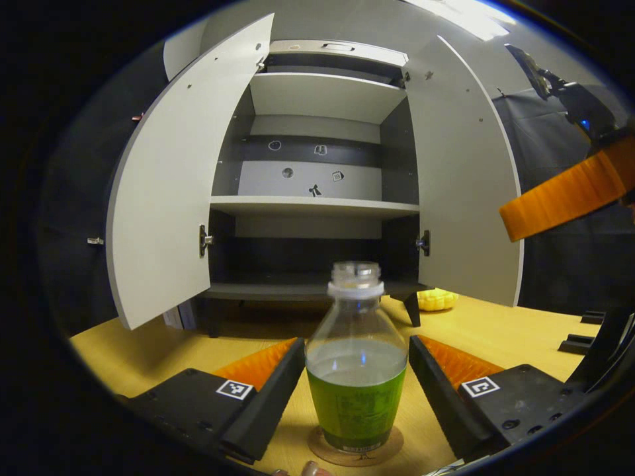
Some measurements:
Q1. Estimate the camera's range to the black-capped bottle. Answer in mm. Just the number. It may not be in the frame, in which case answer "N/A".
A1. N/A

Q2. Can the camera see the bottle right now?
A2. yes

